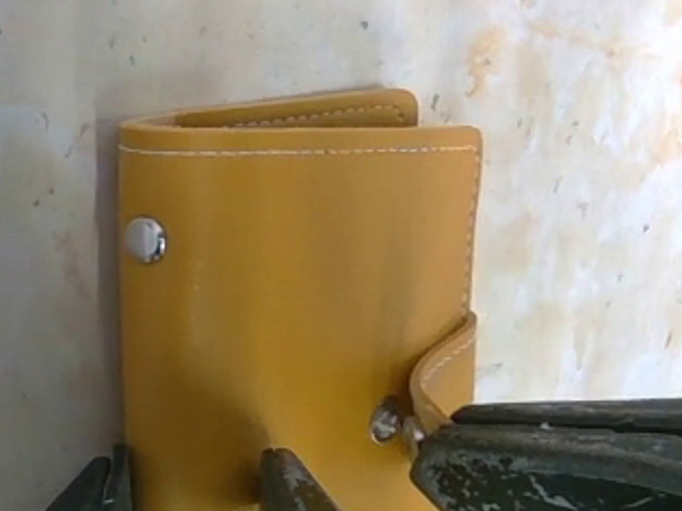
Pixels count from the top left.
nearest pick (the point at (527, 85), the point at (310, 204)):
the point at (310, 204)
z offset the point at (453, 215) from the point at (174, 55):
27 millimeters
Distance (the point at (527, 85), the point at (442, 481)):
107 millimeters
